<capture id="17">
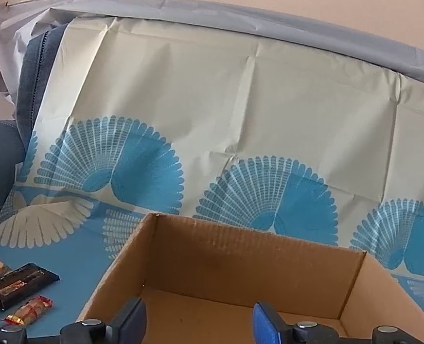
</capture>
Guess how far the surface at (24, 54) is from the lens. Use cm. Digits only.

68

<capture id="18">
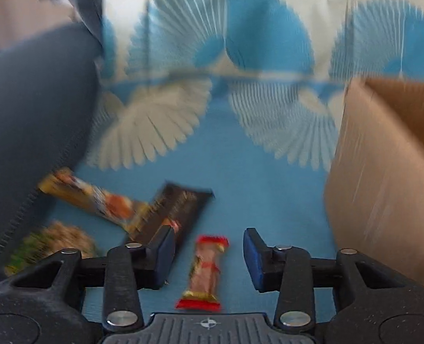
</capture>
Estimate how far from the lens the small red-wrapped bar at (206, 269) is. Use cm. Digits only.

21

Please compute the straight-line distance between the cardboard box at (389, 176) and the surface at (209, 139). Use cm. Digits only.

24

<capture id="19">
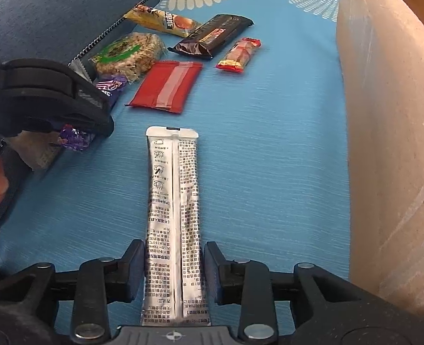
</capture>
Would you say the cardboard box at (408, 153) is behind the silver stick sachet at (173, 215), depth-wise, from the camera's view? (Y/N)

N

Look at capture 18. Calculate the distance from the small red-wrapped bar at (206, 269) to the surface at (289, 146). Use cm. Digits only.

20

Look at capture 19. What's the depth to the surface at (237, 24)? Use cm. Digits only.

33

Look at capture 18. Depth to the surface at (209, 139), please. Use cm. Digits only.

35

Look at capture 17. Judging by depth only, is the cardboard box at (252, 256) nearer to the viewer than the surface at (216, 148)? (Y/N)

Y

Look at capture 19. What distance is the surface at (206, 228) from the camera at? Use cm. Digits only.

18

